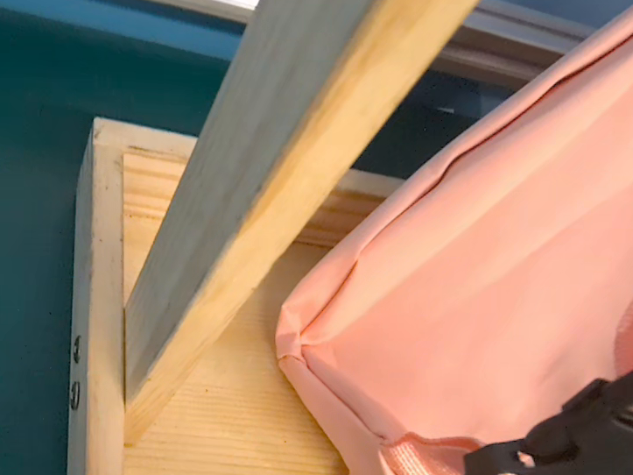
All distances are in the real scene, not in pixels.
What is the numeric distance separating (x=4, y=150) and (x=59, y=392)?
0.132 meters

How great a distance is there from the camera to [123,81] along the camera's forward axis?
363 mm

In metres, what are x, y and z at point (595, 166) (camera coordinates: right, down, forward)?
(0.101, -0.021, 0.275)

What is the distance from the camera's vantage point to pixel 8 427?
0.232 metres

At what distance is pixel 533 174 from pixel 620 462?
0.123 m

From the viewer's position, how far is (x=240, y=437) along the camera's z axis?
0.277 meters

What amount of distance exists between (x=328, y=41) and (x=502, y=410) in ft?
0.673

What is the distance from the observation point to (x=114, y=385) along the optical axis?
0.705ft

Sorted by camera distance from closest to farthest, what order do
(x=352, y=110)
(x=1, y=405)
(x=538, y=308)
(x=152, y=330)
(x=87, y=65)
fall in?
(x=352, y=110), (x=152, y=330), (x=1, y=405), (x=538, y=308), (x=87, y=65)

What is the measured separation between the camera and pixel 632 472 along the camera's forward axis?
181mm

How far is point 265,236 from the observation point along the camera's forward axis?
14.5 centimetres

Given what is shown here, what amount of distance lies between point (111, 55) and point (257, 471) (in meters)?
0.251

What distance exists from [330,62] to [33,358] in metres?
0.208

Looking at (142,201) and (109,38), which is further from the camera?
(109,38)

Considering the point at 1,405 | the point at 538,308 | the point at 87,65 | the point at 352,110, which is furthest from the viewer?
the point at 87,65

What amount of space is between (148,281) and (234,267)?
0.215 feet

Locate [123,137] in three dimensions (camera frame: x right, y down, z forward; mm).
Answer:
(-93, -45, 283)

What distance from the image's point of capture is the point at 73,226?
0.982ft

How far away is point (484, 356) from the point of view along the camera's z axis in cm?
28.2

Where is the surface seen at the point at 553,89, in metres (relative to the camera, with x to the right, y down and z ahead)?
(0.084, -0.048, 0.273)

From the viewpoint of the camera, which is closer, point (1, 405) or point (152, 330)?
point (152, 330)

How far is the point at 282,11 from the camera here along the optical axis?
134mm
